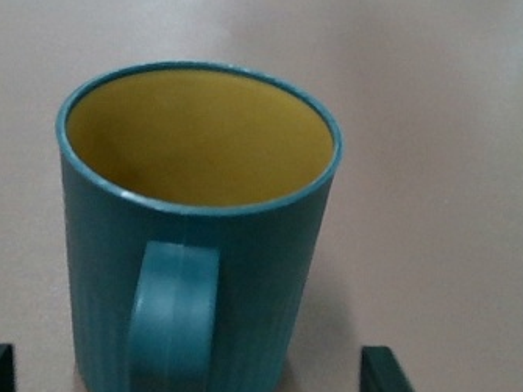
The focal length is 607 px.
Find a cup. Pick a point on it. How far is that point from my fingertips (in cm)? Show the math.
Where the fingertips would meet: pixel (188, 357), depth ≈ 16.4 cm
Cup: pixel (253, 247), depth ≈ 15.0 cm
Forward = object depth - fingertip depth = 15.0 - 16.4 = -1.4 cm
Right of the fingertips ≈ 1.7 cm
Down from the fingertips ≈ -3.3 cm
Straight-line distance = √(forward² + right² + down²) = √((-1.4)² + 1.7² + (-3.3)²) = 4.0 cm
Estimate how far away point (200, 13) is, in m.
0.521
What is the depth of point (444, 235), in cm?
29.5
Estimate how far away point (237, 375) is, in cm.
17.6
